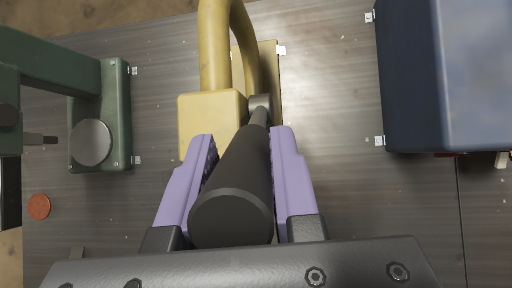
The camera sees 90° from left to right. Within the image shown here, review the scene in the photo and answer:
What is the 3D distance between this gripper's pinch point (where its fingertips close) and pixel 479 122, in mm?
332

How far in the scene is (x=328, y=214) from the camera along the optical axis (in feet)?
1.935

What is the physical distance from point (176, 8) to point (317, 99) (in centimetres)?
146.5

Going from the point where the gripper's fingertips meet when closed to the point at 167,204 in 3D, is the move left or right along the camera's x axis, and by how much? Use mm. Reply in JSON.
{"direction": "left", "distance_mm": 26}

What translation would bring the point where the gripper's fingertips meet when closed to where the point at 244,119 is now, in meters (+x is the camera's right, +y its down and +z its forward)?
(-0.009, -0.037, 0.174)

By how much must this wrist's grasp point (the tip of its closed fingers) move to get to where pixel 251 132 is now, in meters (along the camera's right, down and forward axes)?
(0.002, -0.014, 0.010)

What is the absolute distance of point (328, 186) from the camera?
1.942 feet

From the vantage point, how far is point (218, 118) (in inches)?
11.45

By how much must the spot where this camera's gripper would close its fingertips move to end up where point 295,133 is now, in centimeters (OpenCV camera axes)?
(9.9, -3.3, 48.0)

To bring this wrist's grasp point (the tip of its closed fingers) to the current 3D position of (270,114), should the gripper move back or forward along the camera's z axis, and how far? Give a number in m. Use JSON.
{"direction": "forward", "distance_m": 0.183}

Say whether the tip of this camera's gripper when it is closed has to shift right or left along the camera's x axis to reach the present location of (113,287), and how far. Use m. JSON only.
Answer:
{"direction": "left", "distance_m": 0.030}

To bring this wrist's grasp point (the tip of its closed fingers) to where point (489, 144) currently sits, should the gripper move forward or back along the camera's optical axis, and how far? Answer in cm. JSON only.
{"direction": "forward", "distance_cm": 17.7}

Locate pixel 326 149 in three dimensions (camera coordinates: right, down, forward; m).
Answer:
(0.164, 0.013, 0.596)

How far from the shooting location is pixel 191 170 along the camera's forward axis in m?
0.100

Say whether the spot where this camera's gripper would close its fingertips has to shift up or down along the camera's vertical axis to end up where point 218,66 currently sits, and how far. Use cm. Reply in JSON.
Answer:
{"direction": "up", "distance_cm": 10.4}

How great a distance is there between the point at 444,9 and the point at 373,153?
318 millimetres

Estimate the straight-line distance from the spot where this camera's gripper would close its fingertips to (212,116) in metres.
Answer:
0.172

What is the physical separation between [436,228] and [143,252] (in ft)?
2.129

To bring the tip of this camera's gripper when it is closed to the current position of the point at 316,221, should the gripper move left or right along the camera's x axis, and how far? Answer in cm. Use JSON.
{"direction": "right", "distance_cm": 2.2}

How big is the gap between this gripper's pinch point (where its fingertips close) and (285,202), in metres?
0.051
